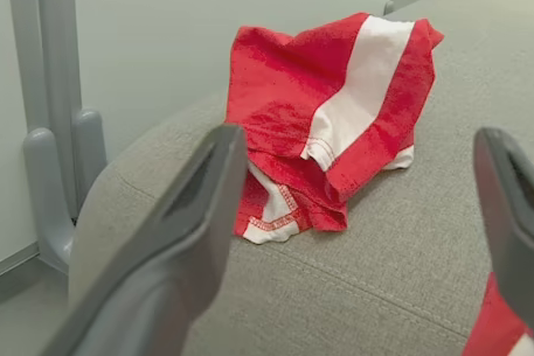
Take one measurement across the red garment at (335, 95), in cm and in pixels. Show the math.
Actual size ≈ 15.4 cm
Edges: (330, 23), (345, 227)
Size in the image = √((345 − 330)² + (227 − 23)²) = 205 px
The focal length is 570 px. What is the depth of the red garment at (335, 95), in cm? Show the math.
Depth = focal length × actual size ÷ size in the image = 570 × 15.4 ÷ 205 = 42.8 cm
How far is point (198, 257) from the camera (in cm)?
7.9
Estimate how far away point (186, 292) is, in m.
0.078
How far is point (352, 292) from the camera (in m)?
0.375
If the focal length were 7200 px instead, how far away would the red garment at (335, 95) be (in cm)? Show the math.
Depth = focal length × actual size ÷ size in the image = 7200 × 15.4 ÷ 205 = 540.9 cm
